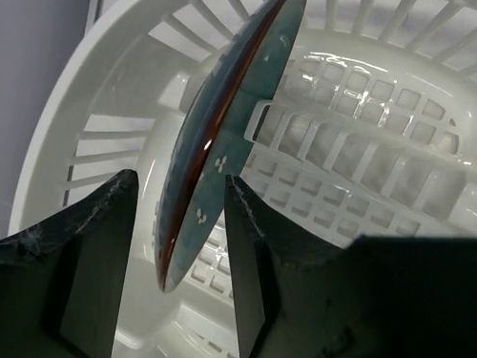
> Which image half, right or left, should the arm drop a lid in so it shares a side with the part of the white dish rack at pixel (375, 142)?
right
> If someone looks at a mirrored copy of this photo, which side, right or left, should they search for the white dish rack at pixel (375, 142)?
left
